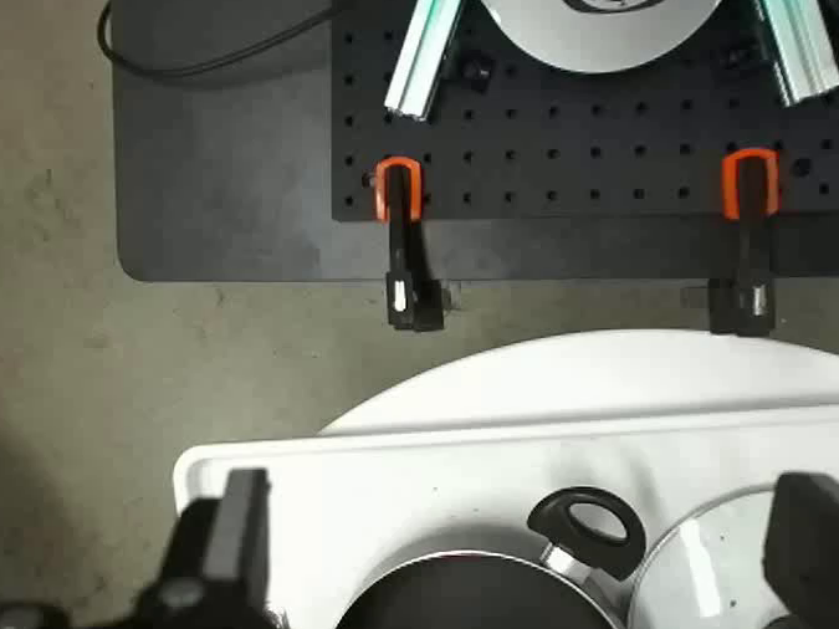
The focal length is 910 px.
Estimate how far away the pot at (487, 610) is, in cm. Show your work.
Actual span: about 23.0 cm
Edges: (356, 597), (629, 597)
Span in the image = 629 - 356 = 273 px
Distance from the camera = focal length * actual span / span in the image = 910 * 23.0 / 273 = 76.7 cm
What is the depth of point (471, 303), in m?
1.616
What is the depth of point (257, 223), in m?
0.662
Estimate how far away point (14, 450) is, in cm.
194.9
